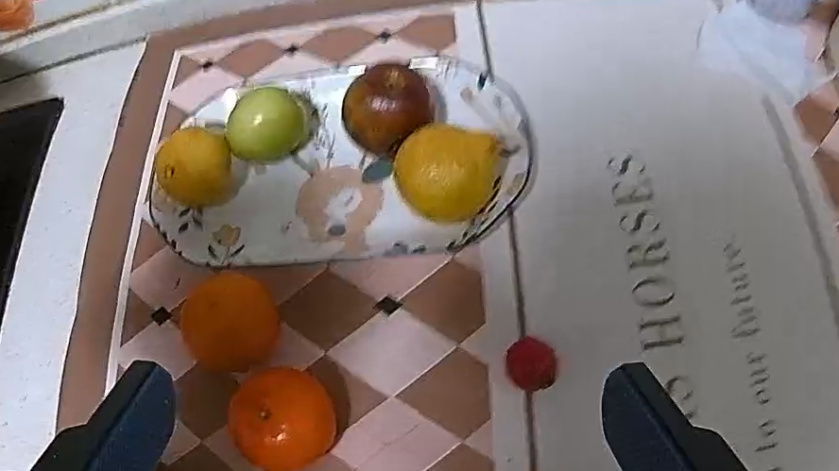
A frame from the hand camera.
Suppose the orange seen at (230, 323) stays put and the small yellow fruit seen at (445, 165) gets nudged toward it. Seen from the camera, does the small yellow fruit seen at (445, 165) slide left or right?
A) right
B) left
B) left
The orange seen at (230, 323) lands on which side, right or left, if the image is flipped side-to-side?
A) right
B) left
A) right
